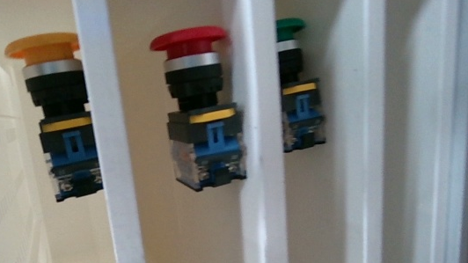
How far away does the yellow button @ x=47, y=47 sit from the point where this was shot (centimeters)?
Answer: 15.4 centimeters
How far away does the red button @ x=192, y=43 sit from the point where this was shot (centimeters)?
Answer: 16.1 centimeters
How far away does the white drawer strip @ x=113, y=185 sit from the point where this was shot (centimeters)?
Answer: 12.7 centimeters
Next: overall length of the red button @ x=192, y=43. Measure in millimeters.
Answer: 38 millimeters
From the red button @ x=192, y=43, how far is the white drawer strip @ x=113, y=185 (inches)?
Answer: 3.1 inches
